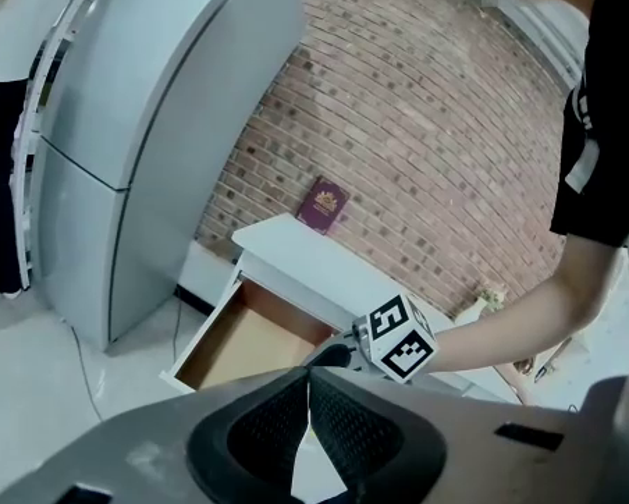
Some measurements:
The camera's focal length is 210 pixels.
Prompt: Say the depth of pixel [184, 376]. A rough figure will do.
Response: 15 inches

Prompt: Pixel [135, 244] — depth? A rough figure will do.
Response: 22 inches

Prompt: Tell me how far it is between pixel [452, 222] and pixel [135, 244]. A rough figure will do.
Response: 53 inches

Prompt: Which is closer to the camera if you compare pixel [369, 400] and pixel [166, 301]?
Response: Pixel [369, 400]

